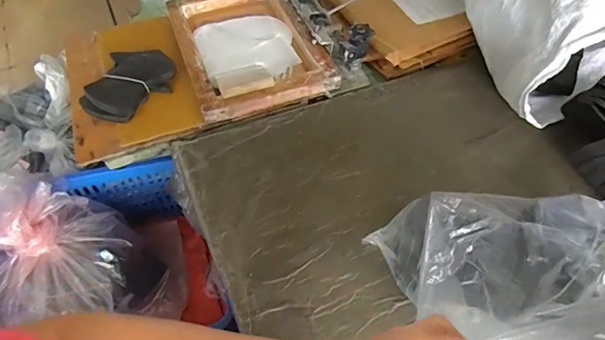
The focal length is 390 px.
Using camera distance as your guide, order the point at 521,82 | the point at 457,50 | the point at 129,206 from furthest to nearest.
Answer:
the point at 129,206
the point at 457,50
the point at 521,82

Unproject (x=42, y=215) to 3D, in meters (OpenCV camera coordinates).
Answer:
(-0.496, 0.087, 0.746)

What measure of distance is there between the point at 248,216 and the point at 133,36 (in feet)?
1.558

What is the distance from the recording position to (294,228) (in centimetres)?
62.5

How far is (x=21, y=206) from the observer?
739 mm

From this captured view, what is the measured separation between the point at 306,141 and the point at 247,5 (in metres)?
0.428

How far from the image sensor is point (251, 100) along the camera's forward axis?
721mm

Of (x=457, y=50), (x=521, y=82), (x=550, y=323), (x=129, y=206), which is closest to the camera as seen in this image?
(x=550, y=323)

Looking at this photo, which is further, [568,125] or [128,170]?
[128,170]

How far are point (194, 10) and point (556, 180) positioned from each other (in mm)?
835

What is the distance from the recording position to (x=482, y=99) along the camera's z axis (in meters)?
0.796

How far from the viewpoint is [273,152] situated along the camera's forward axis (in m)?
0.680

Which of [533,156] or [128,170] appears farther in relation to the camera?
[128,170]

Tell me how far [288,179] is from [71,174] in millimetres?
519

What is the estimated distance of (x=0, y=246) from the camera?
743 mm

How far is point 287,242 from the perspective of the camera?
0.610m

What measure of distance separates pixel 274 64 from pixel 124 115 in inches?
12.33

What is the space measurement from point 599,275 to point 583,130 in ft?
1.278

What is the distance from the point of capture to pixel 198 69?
75.6 cm

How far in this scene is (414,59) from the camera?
2.669 feet

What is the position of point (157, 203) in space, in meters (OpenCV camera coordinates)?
(-0.375, 0.087, 1.009)

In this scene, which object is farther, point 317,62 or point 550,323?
point 317,62

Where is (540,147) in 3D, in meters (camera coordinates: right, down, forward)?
(0.452, -0.043, 0.736)
